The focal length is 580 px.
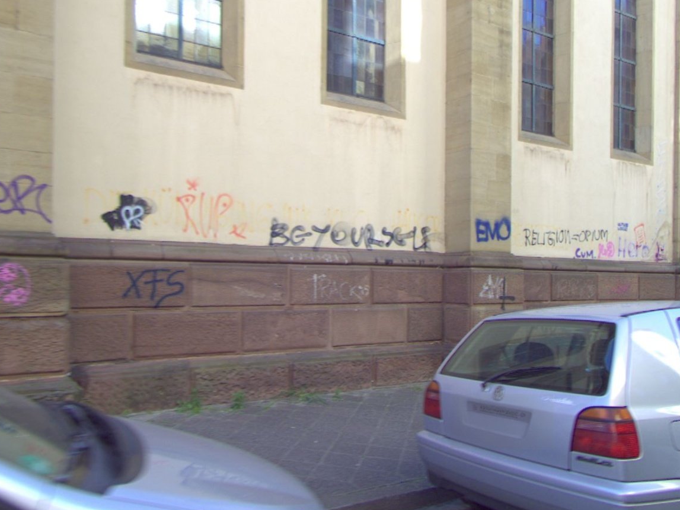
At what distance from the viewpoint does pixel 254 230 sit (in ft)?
22.2

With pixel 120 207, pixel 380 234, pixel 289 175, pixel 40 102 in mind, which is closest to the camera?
pixel 40 102

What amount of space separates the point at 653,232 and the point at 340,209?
7164 millimetres

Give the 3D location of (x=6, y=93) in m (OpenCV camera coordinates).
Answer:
(-2.89, -1.35, 4.96)

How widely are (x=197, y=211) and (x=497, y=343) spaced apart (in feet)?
12.9

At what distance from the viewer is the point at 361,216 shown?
767 cm

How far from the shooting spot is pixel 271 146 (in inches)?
272

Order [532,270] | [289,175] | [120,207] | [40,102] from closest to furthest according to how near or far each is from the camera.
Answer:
[40,102] < [120,207] < [289,175] < [532,270]

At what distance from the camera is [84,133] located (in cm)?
575

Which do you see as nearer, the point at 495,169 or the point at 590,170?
the point at 495,169

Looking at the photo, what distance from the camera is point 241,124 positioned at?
671 centimetres

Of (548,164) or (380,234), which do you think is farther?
(548,164)

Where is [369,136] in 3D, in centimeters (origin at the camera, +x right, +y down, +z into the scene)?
(37, -148, 772)

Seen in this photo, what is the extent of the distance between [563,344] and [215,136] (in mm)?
4583

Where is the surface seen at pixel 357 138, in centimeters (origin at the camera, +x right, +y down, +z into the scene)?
(22, -144, 760)

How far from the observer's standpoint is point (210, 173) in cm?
648

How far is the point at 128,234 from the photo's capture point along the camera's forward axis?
5.96 meters

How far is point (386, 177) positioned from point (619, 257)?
210 inches

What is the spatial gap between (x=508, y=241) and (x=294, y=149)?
3.96 m

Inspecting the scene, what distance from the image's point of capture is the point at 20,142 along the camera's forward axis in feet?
16.4

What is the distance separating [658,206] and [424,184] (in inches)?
235

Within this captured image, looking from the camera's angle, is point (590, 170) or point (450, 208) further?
point (590, 170)

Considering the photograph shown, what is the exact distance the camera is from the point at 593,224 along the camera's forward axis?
10.4 metres
